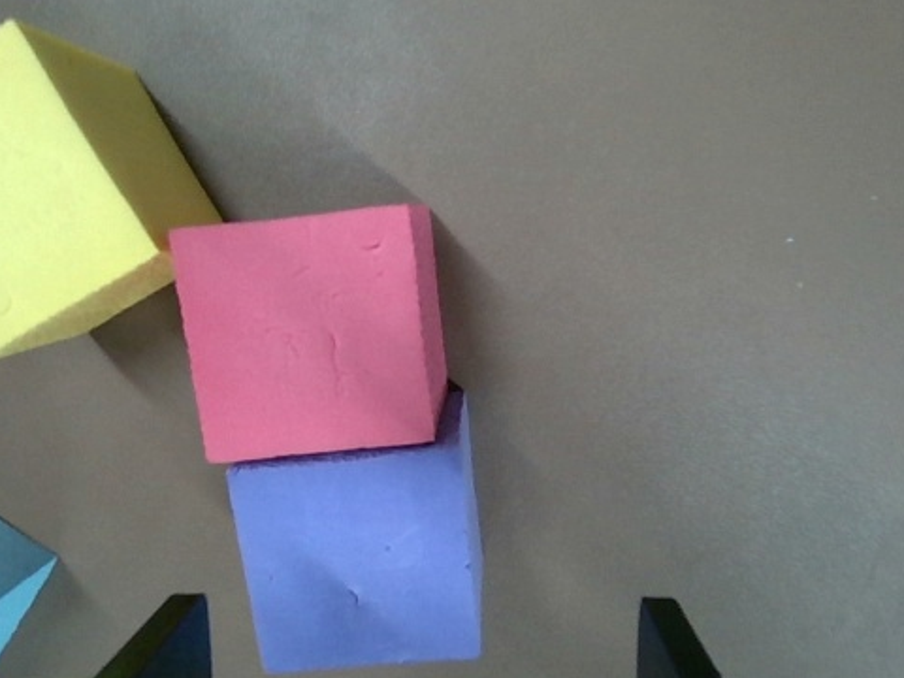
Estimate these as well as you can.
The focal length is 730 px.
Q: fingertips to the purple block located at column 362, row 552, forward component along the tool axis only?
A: 2.7 cm
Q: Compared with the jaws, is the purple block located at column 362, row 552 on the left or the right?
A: left
